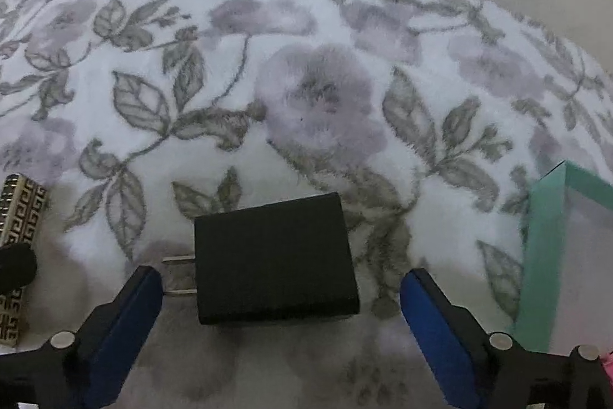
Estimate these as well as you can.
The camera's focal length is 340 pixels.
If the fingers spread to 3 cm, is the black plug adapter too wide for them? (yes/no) yes
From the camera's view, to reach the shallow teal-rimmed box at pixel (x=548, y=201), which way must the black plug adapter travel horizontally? right
